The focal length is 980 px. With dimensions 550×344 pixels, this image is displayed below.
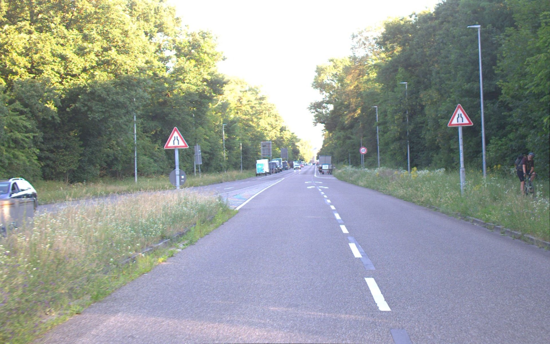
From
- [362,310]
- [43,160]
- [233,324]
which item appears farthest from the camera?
[43,160]

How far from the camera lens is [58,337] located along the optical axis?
28.6 feet

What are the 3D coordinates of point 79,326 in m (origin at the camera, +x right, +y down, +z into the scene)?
(-1.86, 1.50, 9.40)

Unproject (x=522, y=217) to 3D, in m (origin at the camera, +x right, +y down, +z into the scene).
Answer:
(5.62, 1.10, 22.17)

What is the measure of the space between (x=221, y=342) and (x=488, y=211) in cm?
1860

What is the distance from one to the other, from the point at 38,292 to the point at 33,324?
0.39m

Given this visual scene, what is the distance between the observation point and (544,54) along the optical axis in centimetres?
3470

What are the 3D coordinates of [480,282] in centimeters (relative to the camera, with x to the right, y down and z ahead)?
(276, 151, 1305)

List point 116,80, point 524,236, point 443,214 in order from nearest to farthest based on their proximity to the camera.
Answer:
point 524,236 → point 443,214 → point 116,80

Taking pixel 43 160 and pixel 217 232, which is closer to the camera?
pixel 217 232

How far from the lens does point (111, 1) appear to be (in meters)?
74.5

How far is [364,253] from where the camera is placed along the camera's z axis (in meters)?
17.4

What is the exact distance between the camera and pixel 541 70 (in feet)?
109

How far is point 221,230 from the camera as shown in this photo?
23.4 metres

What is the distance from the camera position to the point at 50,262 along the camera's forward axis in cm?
1076

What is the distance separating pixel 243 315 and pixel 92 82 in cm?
6370

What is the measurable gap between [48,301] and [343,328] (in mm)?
2755

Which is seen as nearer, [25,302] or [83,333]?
[25,302]

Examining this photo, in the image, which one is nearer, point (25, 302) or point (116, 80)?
point (25, 302)

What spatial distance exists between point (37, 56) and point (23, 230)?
61.2 m

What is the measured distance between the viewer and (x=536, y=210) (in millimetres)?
22200

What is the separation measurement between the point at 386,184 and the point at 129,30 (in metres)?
26.3

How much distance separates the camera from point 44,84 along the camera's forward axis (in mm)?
68918
